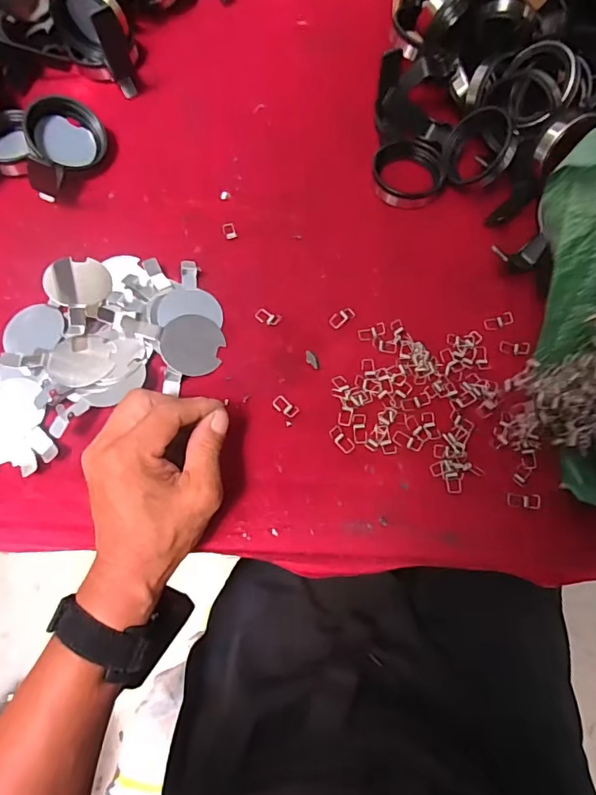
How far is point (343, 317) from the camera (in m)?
0.43
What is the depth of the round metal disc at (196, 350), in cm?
41.1
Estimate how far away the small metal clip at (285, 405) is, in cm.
39.8
